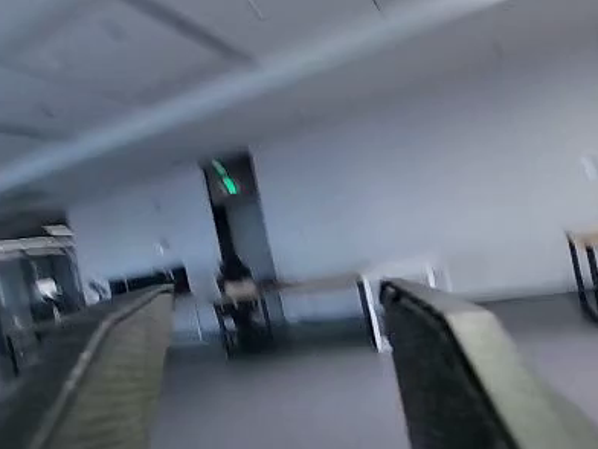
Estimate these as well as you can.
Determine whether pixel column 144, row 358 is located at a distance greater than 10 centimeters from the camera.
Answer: no
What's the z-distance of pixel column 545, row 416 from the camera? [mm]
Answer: That's 61 millimeters.
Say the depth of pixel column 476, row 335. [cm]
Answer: Around 7 centimeters.
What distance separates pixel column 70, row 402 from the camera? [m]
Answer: About 0.06 meters.
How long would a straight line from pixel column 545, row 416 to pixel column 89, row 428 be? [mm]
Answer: They're about 61 millimeters apart.
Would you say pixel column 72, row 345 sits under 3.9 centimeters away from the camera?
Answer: no
